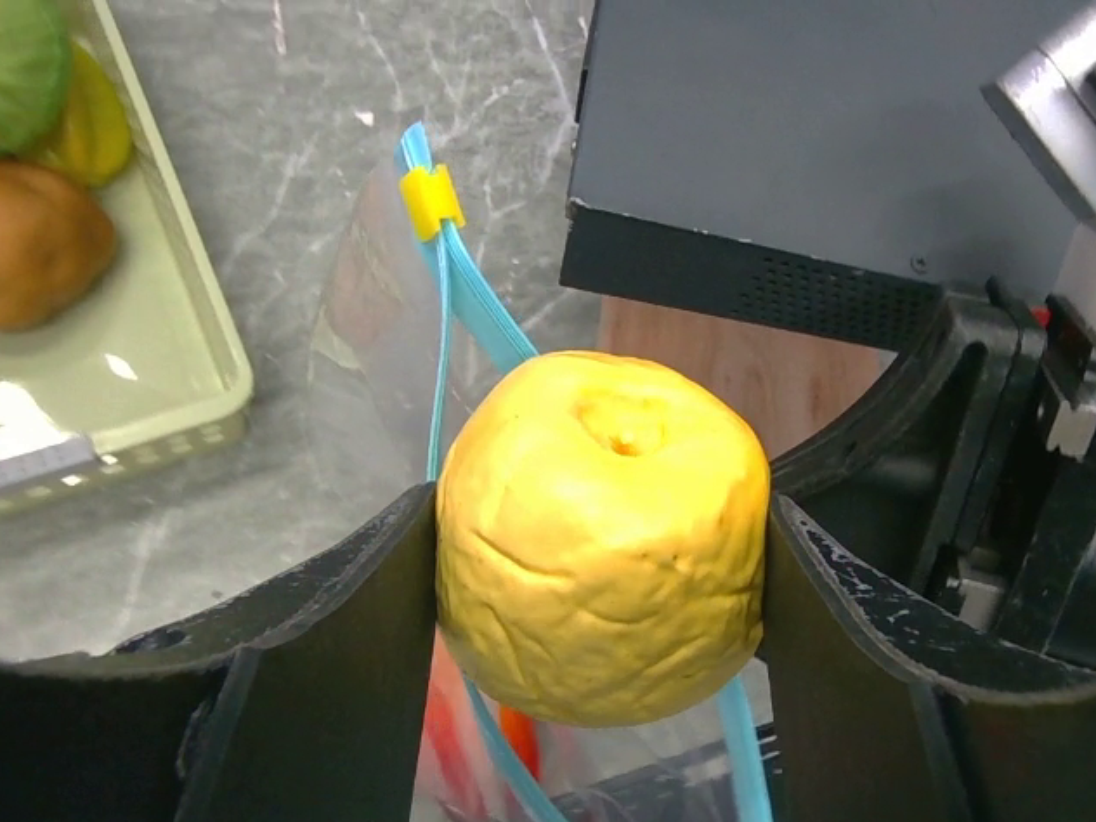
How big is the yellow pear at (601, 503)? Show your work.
Actual size ≈ 6.3 cm
Opposite edges: (589, 725), (610, 356)
Size in the image = √((610 − 589)² + (725 − 356)²) = 370 px
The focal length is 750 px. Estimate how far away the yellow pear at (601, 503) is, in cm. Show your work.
Depth = focal length × actual size ÷ size in the image = 750 × 6.3 ÷ 370 = 12.8 cm
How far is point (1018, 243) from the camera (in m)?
0.220
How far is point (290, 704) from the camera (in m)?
0.078
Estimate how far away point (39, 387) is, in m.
0.368
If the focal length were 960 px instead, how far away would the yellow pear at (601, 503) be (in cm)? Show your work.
Depth = focal length × actual size ÷ size in the image = 960 × 6.3 ÷ 370 = 16.3 cm
